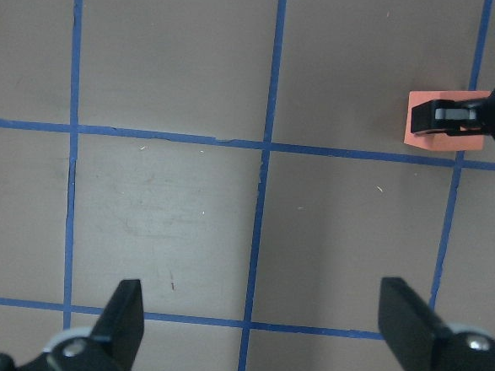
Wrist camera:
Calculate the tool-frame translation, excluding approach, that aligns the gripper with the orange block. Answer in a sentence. Lining up the fingers on the orange block means moving them 7.7 inches to the right and 1.4 inches up.
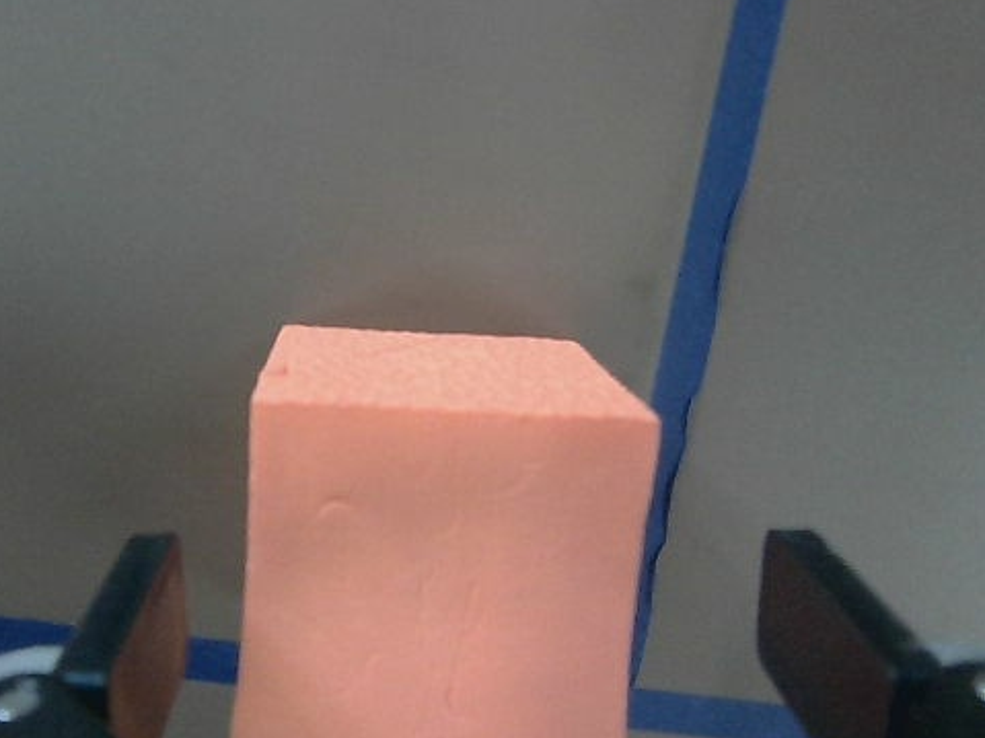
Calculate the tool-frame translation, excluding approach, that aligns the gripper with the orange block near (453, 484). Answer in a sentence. Lining up the fingers on the orange block means moving them 0.1 inches to the left and 0.8 inches up.
